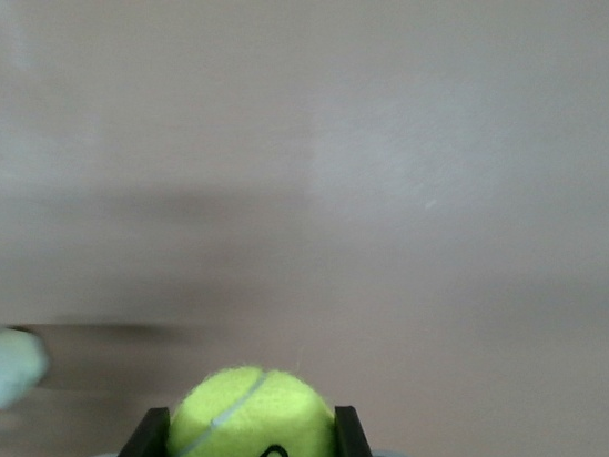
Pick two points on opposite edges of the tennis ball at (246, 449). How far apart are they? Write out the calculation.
True span ≈ 5.3 cm
Opposite edges: (168, 449), (335, 449)
Apparent span = 335 - 168 = 167 px
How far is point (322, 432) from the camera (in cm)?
13.3
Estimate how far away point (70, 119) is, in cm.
41.7
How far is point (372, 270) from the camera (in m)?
0.436
